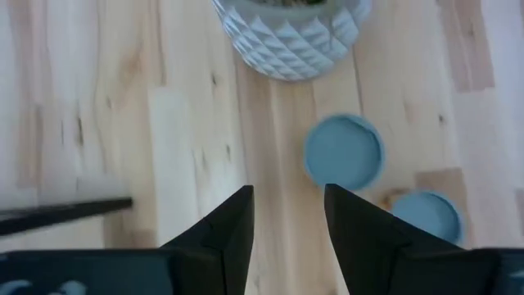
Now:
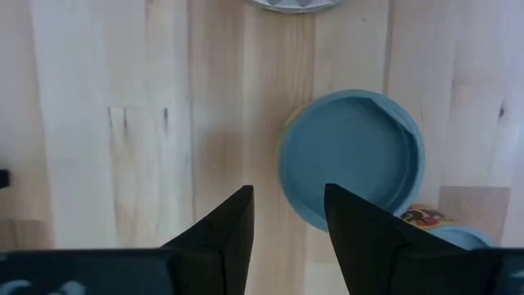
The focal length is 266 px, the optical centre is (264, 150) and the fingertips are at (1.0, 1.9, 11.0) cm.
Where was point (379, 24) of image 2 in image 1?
[351, 80]
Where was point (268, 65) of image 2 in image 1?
[288, 111]
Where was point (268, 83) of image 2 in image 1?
[289, 121]
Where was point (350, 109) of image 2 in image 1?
[337, 125]
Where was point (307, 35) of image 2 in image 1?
[308, 92]
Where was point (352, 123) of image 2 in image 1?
[339, 133]
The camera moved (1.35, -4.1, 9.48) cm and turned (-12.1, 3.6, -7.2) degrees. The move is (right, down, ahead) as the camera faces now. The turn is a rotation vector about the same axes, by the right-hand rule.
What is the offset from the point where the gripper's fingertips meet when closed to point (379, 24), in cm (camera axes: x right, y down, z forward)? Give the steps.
Match in image 1: (351, 80)
Lens distortion: small
Corrected for the turn = (351, 80) rotated by (12.1, -3.6, 7.2) degrees = (351, 29)
Shift in x = 351 − 379 = -28 px
Pixels from centre = 351 − 264 = 87 px
Depth = (focal length × move right − pixels from centre × move ahead) ÷ shift = (266 × 1.35 − 87 × 9.48) ÷ (-28) = (359.1 − 824.76) ÷ (-28) = -465.66 ÷ (-28) = 16.6 cm
Right of the camera = (x − centre x) × depth ÷ focal length = (379 − 264) × 16.6 ÷ 266 = 7.2 cm
Down from the camera = (y − centre y) × depth ÷ focal length = (24 − 150) × 16.6 ÷ 266 = -7.9 cm
Offset = (right, down, depth) − fingertips = (7.2, -7.9, 16.6) − (1.0, 1.9, 11.0) = (6.2, -9.8, 5.6) cm
Would the fingertips close on that exact spot? no
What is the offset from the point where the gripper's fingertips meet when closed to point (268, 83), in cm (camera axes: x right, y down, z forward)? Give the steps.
Match in image 1: (289, 121)
Lens distortion: small
Corrected for the turn = (289, 121) rotated by (12.1, -3.6, 7.2) degrees = (280, 65)
Shift in y = 65 − 83 = -18 px
Pixels from centre = 65 − 150 = -85 px
Depth = (focal length × move down − pixels from centre × move ahead) ÷ shift = (266 × (-4.1) − (-85) × 9.48) ÷ (-18) = (-1090.6 − (-805.8)) ÷ (-18) = -284.8 ÷ (-18) = 15.8 cm
Right of the camera = (x − centre x) × depth ÷ focal length = (268 − 264) × 15.8 ÷ 266 = 0.2 cm
Down from the camera = (y − centre y) × depth ÷ focal length = (83 − 150) × 15.8 ÷ 266 = -4.0 cm
Offset = (right, down, depth) − fingertips = (0.2, -4.0, 15.8) − (1.0, 1.9, 11.0) = (-0.8, -5.9, 4.8) cm
Would the fingertips close on that exact spot? no
